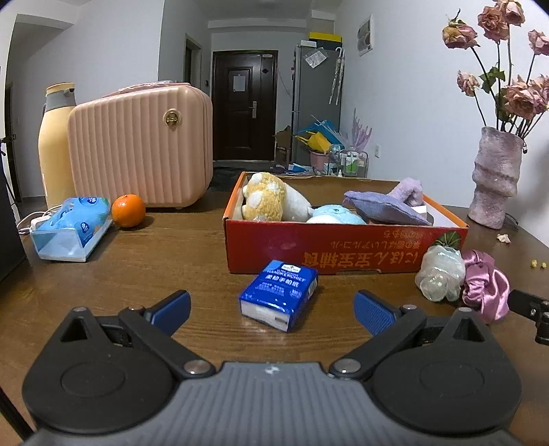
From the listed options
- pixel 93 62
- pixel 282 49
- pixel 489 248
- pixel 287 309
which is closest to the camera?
pixel 287 309

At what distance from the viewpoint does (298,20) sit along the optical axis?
3.31 m

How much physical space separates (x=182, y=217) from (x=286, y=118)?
4.45 m

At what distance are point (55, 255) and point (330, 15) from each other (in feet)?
13.06

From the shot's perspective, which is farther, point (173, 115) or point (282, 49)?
point (282, 49)

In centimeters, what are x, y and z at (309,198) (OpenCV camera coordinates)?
(7.1, -5.9, 49.6)

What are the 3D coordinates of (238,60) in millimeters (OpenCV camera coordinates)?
(-633, -3044, 3889)

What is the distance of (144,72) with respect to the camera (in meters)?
2.07

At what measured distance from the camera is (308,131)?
103.76 inches

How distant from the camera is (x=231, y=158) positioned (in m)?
4.74

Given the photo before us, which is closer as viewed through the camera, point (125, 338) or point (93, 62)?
point (125, 338)

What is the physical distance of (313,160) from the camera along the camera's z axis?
8.945ft

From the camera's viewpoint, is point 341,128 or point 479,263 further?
point 341,128

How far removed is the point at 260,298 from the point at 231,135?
473.0 cm

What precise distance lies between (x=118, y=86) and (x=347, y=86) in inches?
98.65

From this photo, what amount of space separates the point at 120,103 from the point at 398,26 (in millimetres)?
1705

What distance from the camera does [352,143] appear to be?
7.546 feet

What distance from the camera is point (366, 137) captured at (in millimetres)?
1952

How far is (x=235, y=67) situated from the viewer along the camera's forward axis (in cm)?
394.5

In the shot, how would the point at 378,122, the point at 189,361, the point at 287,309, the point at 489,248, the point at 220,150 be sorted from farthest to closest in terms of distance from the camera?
the point at 220,150, the point at 378,122, the point at 489,248, the point at 287,309, the point at 189,361

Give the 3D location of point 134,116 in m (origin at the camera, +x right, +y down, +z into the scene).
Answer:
(-0.249, -0.202, 0.379)

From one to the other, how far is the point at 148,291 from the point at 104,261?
0.11 m

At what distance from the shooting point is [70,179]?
448mm
